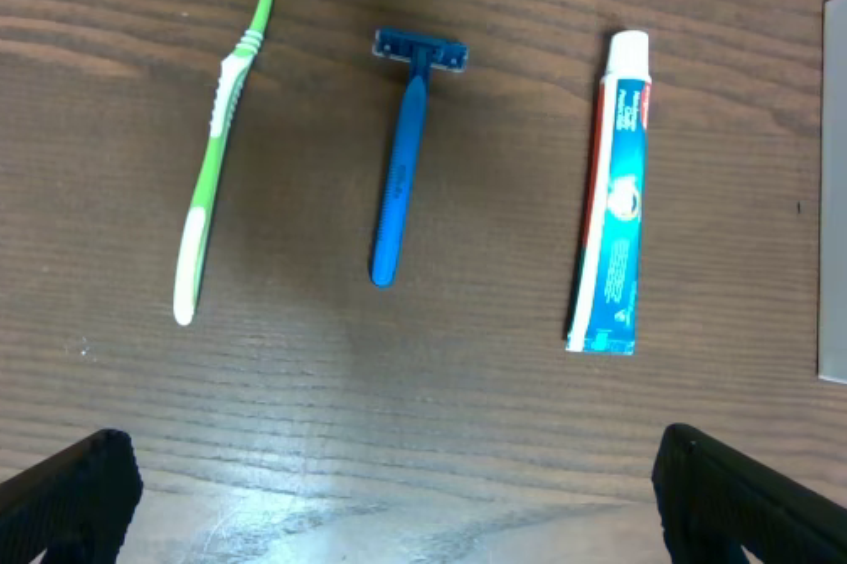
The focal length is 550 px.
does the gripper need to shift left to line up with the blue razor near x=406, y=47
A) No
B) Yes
A) No
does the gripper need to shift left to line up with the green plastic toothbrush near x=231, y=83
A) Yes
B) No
A) Yes
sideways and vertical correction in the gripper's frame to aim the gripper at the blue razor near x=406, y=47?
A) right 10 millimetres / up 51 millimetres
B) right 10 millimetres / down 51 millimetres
A) right 10 millimetres / up 51 millimetres
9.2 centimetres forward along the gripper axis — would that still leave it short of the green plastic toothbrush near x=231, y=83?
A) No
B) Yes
B) Yes
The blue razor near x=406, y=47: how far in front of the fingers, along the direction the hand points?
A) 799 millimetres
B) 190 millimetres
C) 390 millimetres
B) 190 millimetres
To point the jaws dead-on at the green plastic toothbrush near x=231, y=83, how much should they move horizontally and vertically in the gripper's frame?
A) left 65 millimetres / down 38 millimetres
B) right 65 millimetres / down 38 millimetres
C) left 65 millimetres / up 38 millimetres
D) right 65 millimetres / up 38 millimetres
C) left 65 millimetres / up 38 millimetres
